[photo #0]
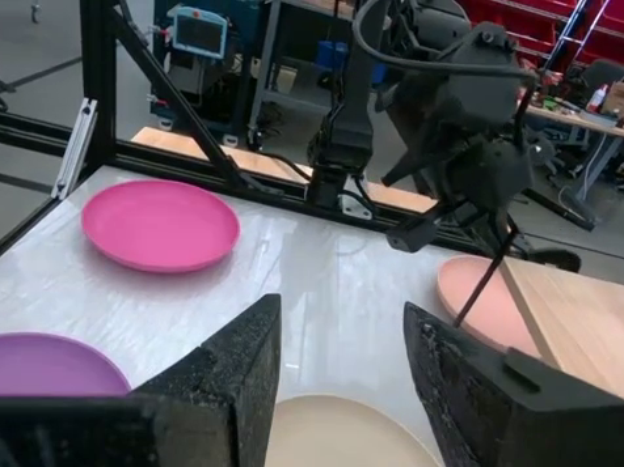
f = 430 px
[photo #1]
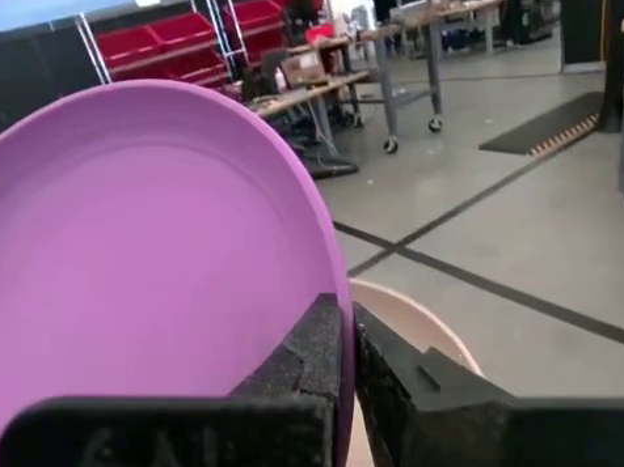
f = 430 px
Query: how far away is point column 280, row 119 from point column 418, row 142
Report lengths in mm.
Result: 1204
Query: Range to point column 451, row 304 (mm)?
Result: 1674
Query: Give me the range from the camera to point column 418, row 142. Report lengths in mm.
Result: 3454
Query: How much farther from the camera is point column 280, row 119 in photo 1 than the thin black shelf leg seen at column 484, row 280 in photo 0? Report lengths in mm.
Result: 3310
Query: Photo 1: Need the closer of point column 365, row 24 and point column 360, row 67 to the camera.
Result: point column 365, row 24
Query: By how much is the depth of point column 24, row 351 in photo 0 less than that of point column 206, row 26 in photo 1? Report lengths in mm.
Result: 3328
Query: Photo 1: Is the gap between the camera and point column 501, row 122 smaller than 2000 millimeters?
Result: Nope
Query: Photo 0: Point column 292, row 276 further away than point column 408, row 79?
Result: Yep
